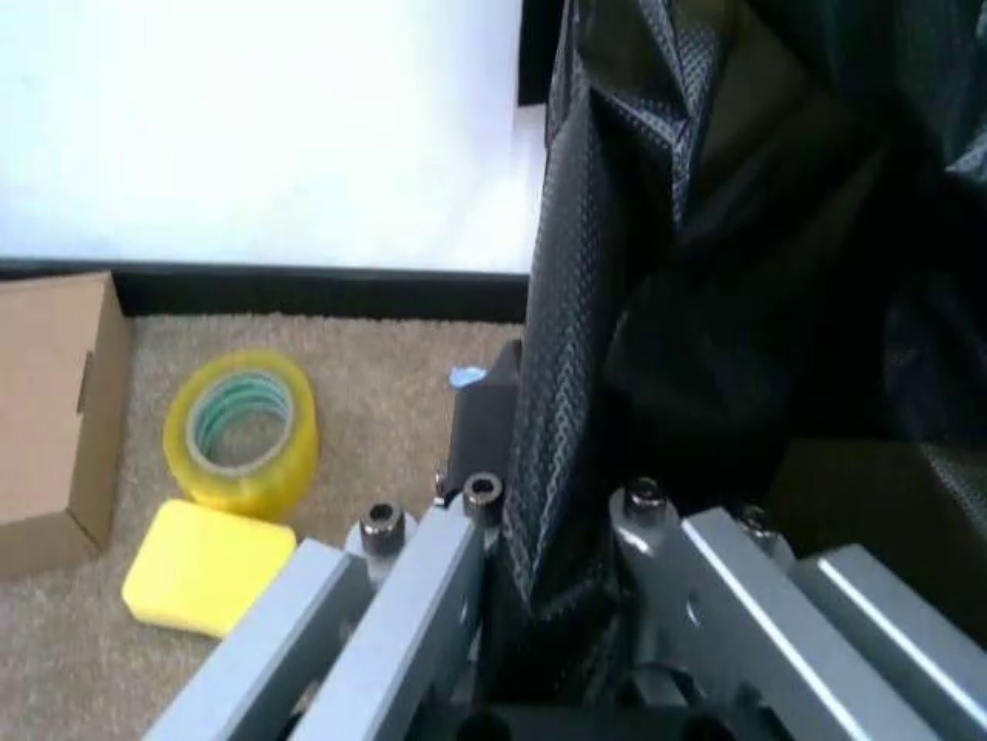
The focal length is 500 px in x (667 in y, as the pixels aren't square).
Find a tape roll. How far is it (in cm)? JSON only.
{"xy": [244, 382], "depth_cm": 47.5}
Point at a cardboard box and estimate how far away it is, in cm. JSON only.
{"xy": [64, 324], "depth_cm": 43.2}
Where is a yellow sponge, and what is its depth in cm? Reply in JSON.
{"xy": [204, 564], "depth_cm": 37.7}
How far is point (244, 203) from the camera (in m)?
0.475
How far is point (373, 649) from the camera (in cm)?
6.2
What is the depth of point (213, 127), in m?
0.428
